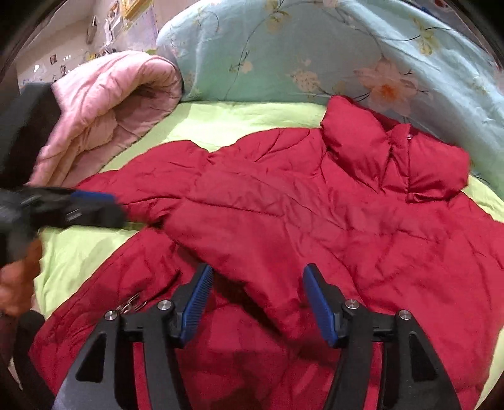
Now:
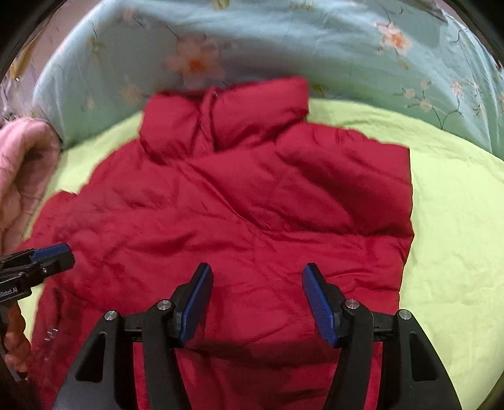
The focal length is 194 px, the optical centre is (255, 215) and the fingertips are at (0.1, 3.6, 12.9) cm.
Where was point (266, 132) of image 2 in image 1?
[446, 192]
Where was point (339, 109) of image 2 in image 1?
[478, 188]
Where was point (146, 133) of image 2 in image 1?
[340, 134]
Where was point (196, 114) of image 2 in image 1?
[388, 141]
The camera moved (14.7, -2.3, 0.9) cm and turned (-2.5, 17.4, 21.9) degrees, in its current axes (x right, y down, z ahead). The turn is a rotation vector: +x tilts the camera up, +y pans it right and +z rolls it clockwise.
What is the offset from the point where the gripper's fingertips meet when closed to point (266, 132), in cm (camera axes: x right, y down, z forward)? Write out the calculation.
Same point in image 1: (446, 192)
Lens distortion: too large to triangulate
Estimated depth ≈ 20.5 cm
Right of the camera ≈ 1.2 cm
Down from the camera ≈ -9.4 cm
Offset = (right, down, depth) - fingertips = (1.2, -9.4, 20.5) - (0.1, 3.6, 12.9) = (1.1, -13.0, 7.6) cm
Between the fingers? no
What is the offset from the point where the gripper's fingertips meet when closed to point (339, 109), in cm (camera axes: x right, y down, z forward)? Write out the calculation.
Same point in image 1: (478, 188)
Lens distortion: too large to triangulate
Estimated depth ≈ 23.8 cm
Right of the camera ≈ 12.5 cm
Down from the camera ≈ -15.8 cm
Offset = (right, down, depth) - fingertips = (12.5, -15.8, 23.8) - (0.1, 3.6, 12.9) = (12.4, -19.4, 10.9) cm
Between the fingers? no
